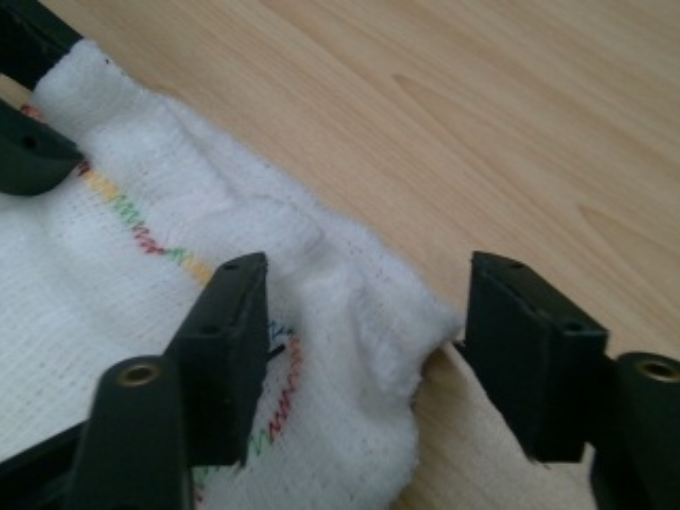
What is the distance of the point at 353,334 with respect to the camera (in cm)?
8.8

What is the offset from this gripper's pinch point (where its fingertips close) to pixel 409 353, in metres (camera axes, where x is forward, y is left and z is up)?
(-0.021, -0.008, -0.013)

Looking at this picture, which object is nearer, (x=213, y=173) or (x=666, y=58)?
(x=213, y=173)

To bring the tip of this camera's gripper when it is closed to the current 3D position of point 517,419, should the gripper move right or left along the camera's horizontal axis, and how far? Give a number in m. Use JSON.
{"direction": "right", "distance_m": 0.023}

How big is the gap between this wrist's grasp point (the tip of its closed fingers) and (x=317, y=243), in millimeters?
20

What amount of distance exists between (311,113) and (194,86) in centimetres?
4.0

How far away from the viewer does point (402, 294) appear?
3.83 inches

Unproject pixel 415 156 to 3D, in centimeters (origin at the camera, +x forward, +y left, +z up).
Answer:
(14.7, -2.4, 3.1)

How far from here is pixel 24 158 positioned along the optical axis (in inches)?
3.76

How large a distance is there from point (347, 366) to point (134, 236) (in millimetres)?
52

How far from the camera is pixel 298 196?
4.53 inches

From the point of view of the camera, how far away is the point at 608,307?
5.04 inches

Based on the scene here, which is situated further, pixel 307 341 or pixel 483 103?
pixel 483 103

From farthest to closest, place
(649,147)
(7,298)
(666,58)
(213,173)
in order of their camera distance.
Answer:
(666,58), (649,147), (213,173), (7,298)

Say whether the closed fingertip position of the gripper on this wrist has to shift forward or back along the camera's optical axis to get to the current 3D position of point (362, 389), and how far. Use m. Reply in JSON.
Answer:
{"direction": "back", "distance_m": 0.029}

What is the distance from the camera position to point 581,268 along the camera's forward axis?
0.133 m

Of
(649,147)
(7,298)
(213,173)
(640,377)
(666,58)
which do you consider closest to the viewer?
(640,377)

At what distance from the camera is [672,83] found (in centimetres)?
17.9

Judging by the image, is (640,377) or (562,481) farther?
(562,481)

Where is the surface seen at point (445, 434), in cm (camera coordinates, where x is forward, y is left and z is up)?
(10.7, -2.4, -4.1)

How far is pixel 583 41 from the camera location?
0.611 ft

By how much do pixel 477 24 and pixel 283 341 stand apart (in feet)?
0.526

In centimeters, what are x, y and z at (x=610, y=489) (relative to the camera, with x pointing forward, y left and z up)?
(6.3, -3.6, -3.2)

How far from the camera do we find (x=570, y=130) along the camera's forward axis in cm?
16.1

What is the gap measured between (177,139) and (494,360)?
0.083m

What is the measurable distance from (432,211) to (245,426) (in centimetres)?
8.9

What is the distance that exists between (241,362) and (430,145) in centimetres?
10.7
